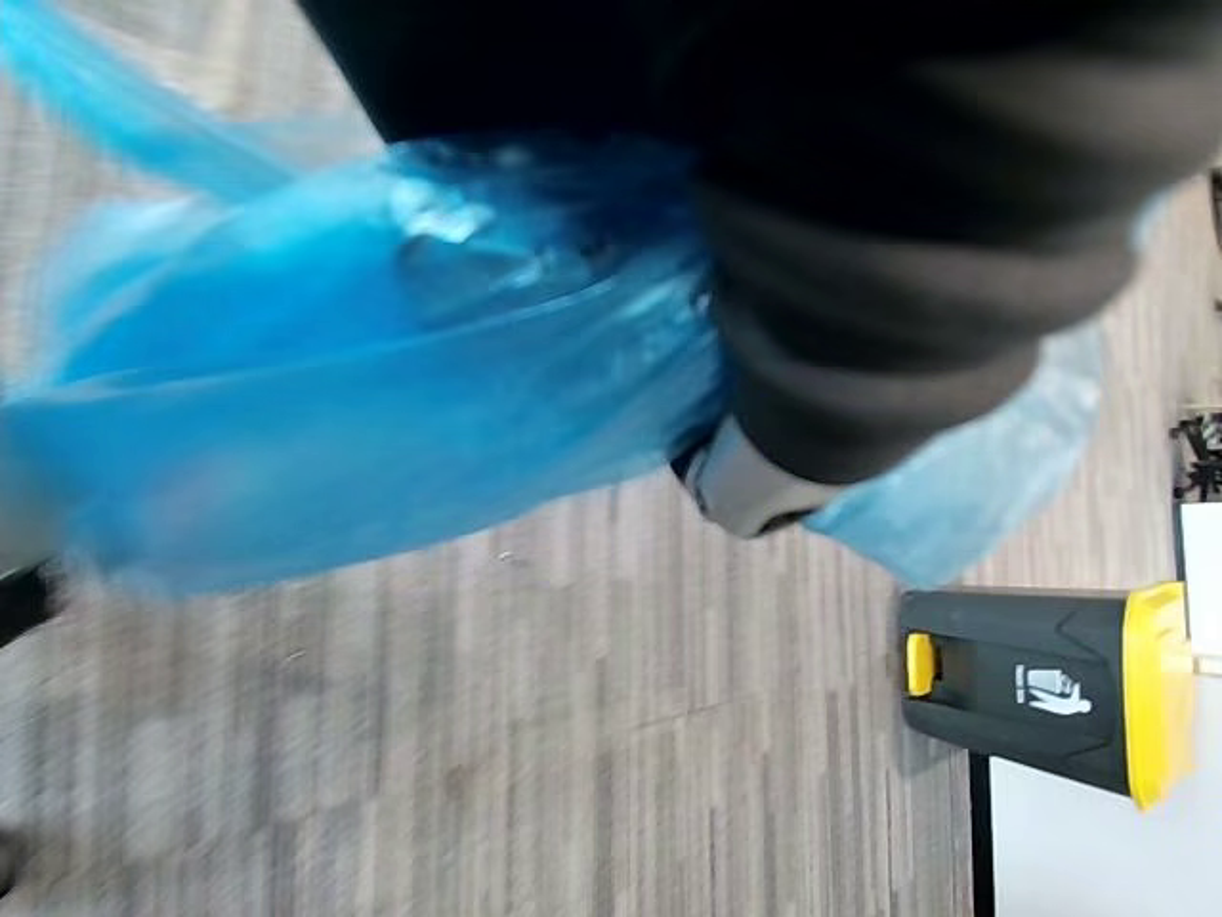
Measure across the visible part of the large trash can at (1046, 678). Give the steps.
Real size: about 30.4 cm
Endpoints: (1044, 593), (1050, 773)
Apparent size = sqrt((1050 - 1044)^2 + (773 - 593)^2) = 180 px
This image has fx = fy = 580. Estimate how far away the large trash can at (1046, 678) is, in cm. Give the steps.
Distance = focal length * real size / apparent size = 580 * 30.4 / 180 = 98.0 cm
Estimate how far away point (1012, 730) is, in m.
1.050
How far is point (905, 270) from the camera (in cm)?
5.4
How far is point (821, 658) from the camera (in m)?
1.104
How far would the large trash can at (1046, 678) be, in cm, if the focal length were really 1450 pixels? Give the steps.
Distance = focal length * real size / apparent size = 1450 * 30.4 / 180 = 244.9 cm
